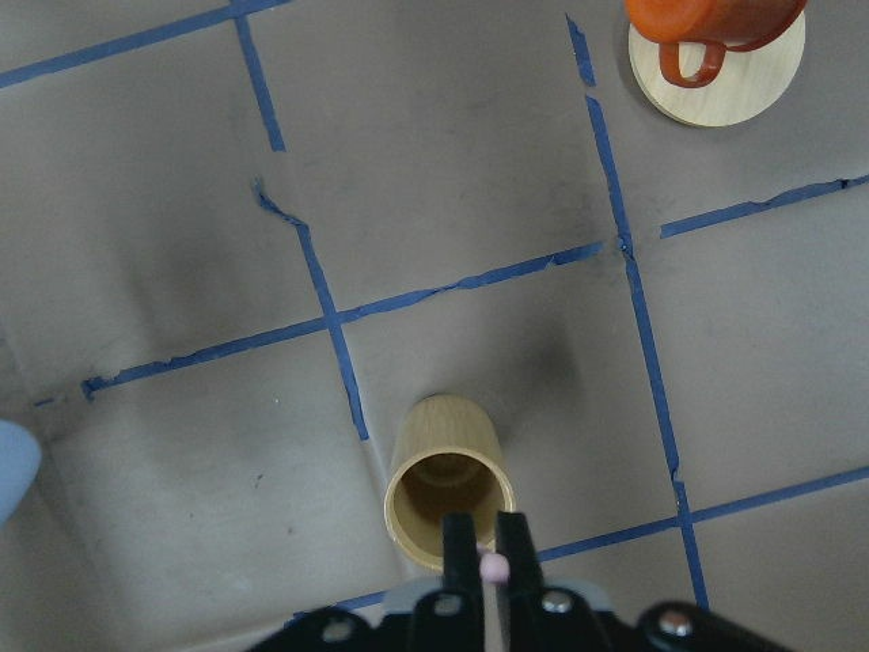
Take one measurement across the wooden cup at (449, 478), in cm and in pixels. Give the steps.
Physical size ≈ 7.6 cm
Endpoints: (384, 498), (503, 463)
Apparent size = sqrt((503 - 384)^2 + (498 - 463)^2) = 124 px
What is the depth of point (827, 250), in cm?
49.0
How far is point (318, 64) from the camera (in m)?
0.463
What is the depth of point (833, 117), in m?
0.474
